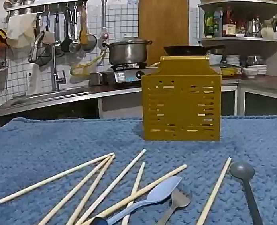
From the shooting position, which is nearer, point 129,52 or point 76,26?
point 129,52

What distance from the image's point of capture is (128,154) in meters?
0.424

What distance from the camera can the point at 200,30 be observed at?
201.0 cm

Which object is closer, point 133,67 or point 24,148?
point 24,148

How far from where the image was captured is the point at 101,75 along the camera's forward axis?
1679 mm

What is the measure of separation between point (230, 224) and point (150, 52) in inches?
69.29

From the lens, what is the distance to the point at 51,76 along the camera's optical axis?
5.536 feet

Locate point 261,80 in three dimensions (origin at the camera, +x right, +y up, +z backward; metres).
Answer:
(0.797, 0.228, -1.471)

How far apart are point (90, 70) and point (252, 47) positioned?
1366 mm

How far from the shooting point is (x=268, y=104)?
1.311 m

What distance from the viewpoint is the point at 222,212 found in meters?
0.238

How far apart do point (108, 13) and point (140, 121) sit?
4.522 feet

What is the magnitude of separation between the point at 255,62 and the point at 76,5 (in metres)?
1.497

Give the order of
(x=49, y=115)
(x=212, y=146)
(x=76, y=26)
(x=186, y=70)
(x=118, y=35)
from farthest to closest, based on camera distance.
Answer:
1. (x=118, y=35)
2. (x=76, y=26)
3. (x=49, y=115)
4. (x=186, y=70)
5. (x=212, y=146)

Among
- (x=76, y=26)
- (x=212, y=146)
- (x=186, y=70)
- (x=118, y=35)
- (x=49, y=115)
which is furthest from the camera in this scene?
(x=118, y=35)

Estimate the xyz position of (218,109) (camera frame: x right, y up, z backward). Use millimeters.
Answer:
(148, 7, -443)

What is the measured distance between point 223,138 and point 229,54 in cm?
174.4

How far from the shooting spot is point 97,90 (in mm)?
1344

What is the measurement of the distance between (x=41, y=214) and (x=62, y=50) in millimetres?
1499

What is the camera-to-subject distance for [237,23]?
185.3cm

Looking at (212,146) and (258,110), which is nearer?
(212,146)

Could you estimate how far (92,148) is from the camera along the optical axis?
18.54 inches

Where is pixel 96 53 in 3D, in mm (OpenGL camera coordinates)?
(-328, 440, -1777)
